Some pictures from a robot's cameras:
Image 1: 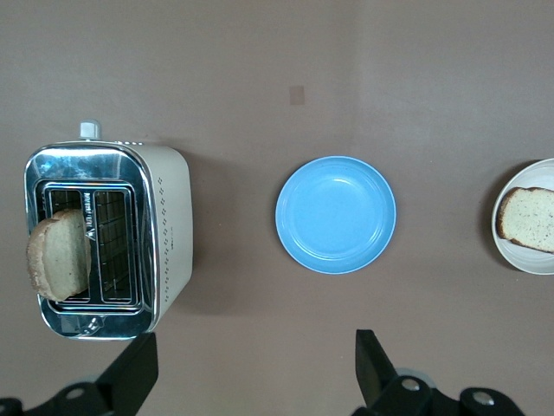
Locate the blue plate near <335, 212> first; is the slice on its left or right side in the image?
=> left
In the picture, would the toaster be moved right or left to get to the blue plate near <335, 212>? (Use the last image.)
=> right
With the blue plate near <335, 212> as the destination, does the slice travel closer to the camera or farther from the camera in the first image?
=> farther
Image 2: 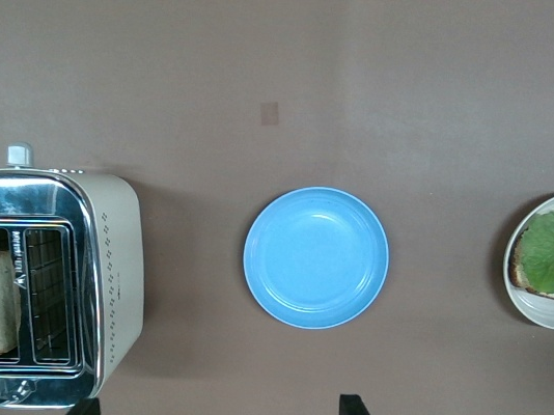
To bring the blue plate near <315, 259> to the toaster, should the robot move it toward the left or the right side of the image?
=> left
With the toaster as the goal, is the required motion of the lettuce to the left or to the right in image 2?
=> left
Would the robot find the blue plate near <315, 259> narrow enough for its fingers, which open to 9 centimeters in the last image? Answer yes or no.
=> no
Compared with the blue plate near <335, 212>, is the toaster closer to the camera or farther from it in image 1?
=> closer
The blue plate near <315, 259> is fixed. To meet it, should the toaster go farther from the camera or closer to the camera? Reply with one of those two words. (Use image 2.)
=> farther
